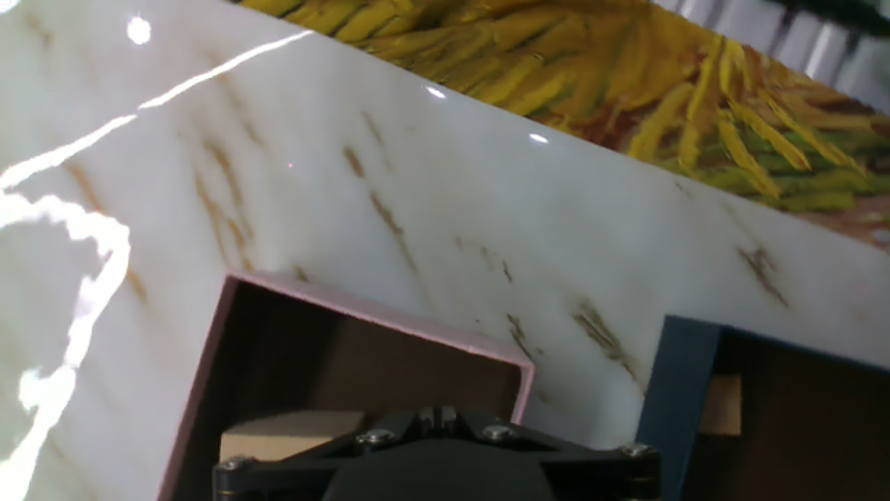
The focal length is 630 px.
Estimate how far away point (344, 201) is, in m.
0.352
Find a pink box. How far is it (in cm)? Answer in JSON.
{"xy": [313, 350], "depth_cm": 34.4}
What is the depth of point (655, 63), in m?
0.356
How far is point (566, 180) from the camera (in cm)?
35.3
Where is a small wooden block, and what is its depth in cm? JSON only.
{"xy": [721, 416], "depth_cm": 31.5}
